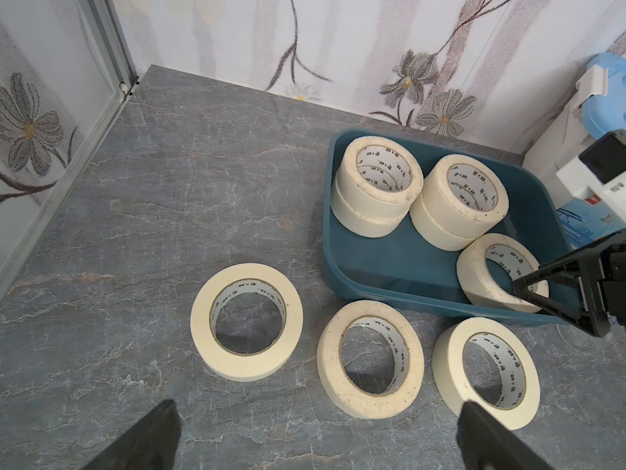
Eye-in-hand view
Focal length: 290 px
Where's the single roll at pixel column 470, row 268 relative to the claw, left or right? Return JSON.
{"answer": "right"}

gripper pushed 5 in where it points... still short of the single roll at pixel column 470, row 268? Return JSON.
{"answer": true}

